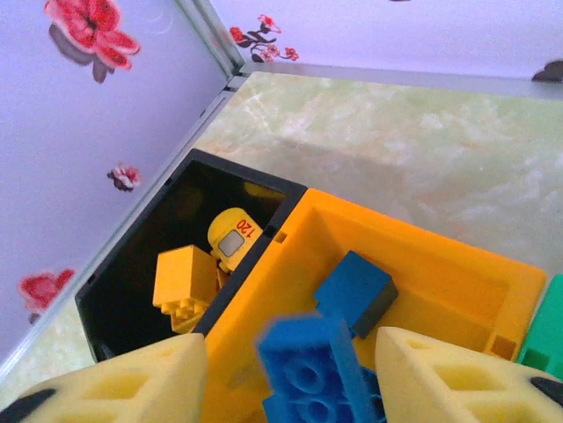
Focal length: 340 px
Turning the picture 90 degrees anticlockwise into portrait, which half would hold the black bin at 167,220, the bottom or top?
Bottom

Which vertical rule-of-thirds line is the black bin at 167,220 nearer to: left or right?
Left

